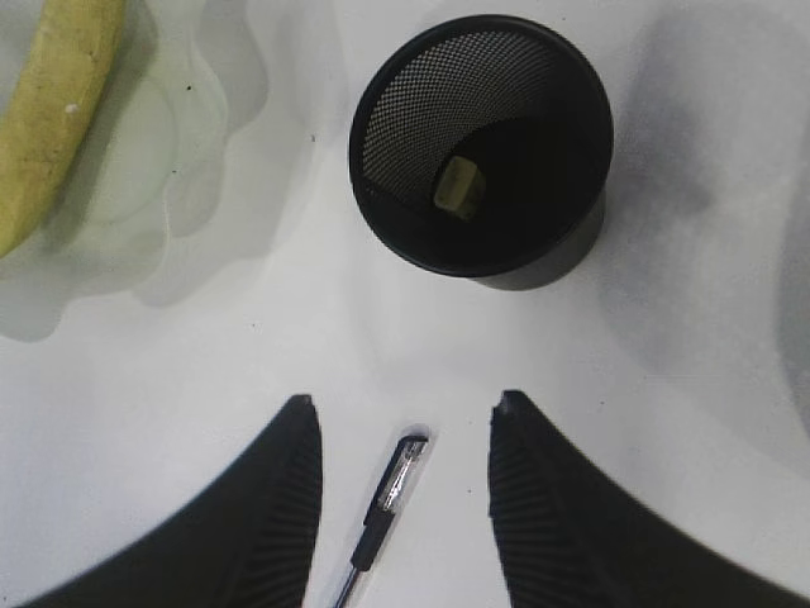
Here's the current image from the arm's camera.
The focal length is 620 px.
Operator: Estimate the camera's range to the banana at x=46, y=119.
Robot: ~33.4 centimetres.
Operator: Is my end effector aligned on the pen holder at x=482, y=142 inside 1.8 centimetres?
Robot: No.
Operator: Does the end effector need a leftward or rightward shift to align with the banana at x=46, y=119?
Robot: Left.
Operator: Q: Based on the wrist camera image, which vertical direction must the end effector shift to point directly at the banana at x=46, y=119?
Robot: Up.
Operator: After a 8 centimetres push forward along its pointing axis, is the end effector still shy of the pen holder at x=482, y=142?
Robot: Yes.
